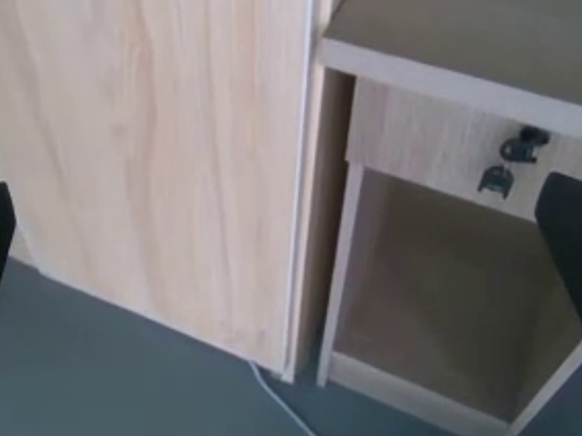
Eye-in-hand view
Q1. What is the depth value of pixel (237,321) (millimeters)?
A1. 878 millimeters.

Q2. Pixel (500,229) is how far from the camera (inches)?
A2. 42.0 inches.

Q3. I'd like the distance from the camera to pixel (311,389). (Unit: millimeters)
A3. 1026 millimeters.

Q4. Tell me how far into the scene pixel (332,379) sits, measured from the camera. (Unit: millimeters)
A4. 1027 millimeters.

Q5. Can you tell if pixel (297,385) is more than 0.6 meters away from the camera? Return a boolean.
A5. True

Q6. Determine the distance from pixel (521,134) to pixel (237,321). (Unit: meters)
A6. 0.491 meters.

